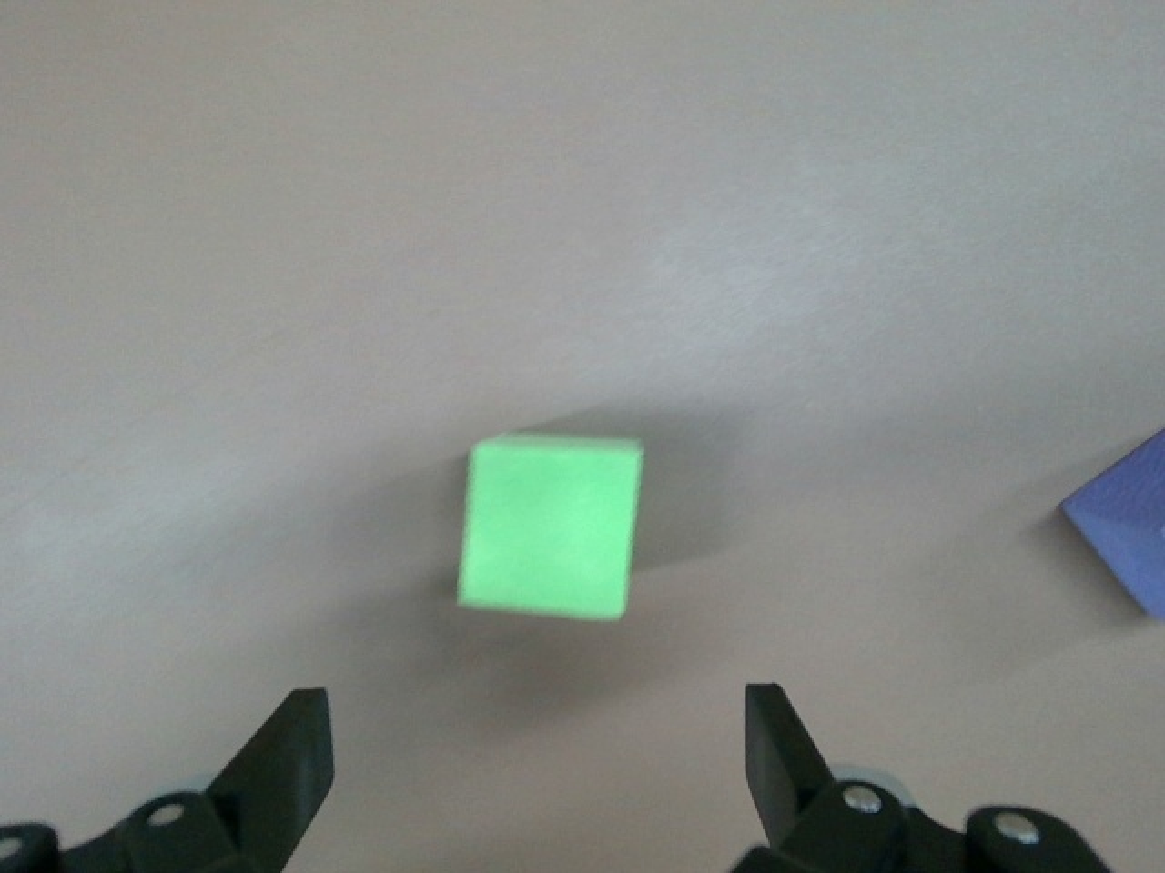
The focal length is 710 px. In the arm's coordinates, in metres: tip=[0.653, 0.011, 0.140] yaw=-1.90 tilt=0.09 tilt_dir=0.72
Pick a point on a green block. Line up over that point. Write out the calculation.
Green block: pixel (550, 528)
Where the gripper would land: (573, 589)
Error right in the image ≈ -0.008 m
Error up in the image ≈ 0.023 m
Image right, in the arm's axes = (cos(yaw), sin(yaw)) = (cos(-1.90), sin(-1.90)) = (-0.323, -0.946)
Image up, in the arm's axes = (-sin(yaw), cos(yaw)) = (0.946, -0.323)
Move = error right · image right + error up · image up = -0.008 · (-0.323, -0.946) + 0.023 · (0.946, -0.323) = (0.024, 0.000) m
New position = tip + move = (0.653, 0.011) + (0.024, 0.000) = (0.677, 0.011) m
Length of the move = √(0.024² + 0.000²) = 0.024 m
Lined up to begin with (within 0.02 m)? 0.024 ≥ 0.02, so no
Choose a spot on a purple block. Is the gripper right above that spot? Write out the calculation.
Purple block: pixel (1127, 528)
Where the gripper would land: (573, 589)
Error right in the image ≈ 0.205 m
Error up in the image ≈ 0.016 m
Image right, in the arm's axes = (cos(yaw), sin(yaw)) = (cos(-1.90), sin(-1.90)) = (-0.323, -0.946)
Image up, in the arm's axes = (-sin(yaw), cos(yaw)) = (0.946, -0.323)
Move = error right · image right + error up · image up = 0.205 · (-0.323, -0.946) + 0.016 · (0.946, -0.323) = (-0.051, -0.199) m
New position = tip + move = (0.653, 0.011) + (-0.051, -0.199) = (0.602, -0.188) m
Length of the move = √((-0.051)² + (-0.199)²) = 0.205 m
Lined up (within 0.02 m)? 0.205 ≥ 0.02, so no
